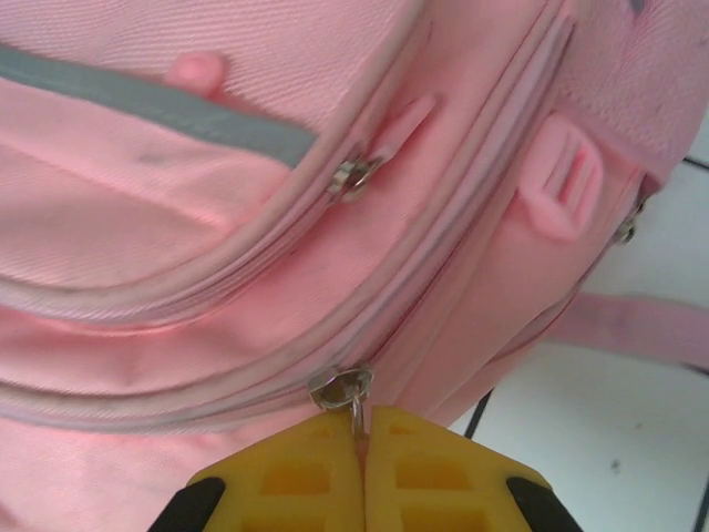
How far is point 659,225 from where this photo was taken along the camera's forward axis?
21.7 centimetres

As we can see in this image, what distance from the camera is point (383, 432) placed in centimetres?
7.8

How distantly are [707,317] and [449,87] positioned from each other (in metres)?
0.185

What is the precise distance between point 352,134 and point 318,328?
44mm

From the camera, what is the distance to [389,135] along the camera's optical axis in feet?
0.336

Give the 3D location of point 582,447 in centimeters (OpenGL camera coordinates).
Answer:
(10.2, -7.9, -19.4)

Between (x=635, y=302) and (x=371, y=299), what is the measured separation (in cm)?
17.2

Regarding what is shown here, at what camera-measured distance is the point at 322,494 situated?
61mm

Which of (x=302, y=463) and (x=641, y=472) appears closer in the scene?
(x=302, y=463)

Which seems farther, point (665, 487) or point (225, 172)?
point (665, 487)

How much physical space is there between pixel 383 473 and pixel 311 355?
0.114ft

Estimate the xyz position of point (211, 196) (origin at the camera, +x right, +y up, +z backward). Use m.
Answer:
(-0.032, 0.017, -0.099)

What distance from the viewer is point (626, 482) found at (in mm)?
189

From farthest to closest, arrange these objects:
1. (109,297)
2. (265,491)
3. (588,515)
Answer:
(588,515), (109,297), (265,491)

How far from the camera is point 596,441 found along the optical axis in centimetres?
19.4

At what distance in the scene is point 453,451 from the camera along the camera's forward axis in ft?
0.232

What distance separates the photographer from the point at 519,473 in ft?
0.210

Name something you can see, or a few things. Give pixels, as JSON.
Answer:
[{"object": "zip track", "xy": [471, 183]}]
